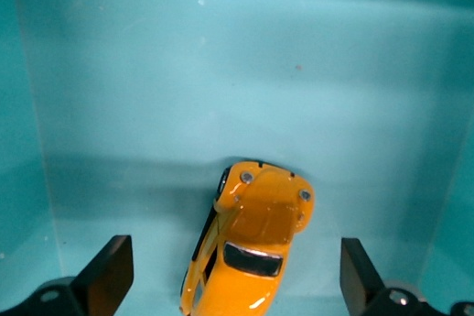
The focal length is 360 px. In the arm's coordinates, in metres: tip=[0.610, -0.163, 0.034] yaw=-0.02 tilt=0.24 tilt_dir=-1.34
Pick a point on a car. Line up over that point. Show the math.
Car: at (247, 257)
Spot straight below the gripper: (239, 243)
Offset right in the picture ≈ 0.003 m
Offset up in the picture ≈ -0.007 m
Picture right, in the arm's axes = (cos(yaw), sin(yaw)) = (cos(-0.02), sin(-0.02)) = (1.000, -0.020)
Picture up, in the arm's axes = (-sin(yaw), cos(yaw)) = (0.020, 1.000)
Move = offset right * picture right + offset up * picture up = 0.003 * (1.000, -0.020) + (-0.007) * (0.020, 1.000) = (0.003, -0.007) m
New position = tip + move = (0.610, -0.163) + (0.003, -0.007) = (0.613, -0.170) m
Distance to move = sqrt(0.003^2 + (-0.007)^2) = 0.008 m
Lined up already (within 0.02 m)? 0.008 < 0.02, so yes
